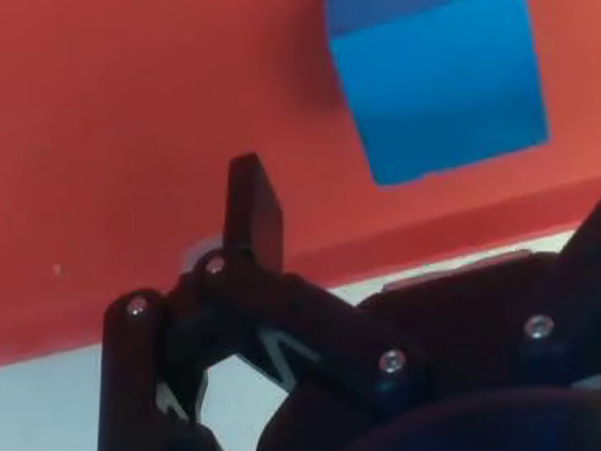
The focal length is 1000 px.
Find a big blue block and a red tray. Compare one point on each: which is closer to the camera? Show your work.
Big blue block: at (428, 14), depth ≈ 23.8 cm
Red tray: at (28, 40), depth ≈ 30.7 cm
Comparison: 23.8 < 30.7
Closer: big blue block
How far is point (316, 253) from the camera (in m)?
0.37
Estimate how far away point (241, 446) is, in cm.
43.8
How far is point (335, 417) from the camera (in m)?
0.14
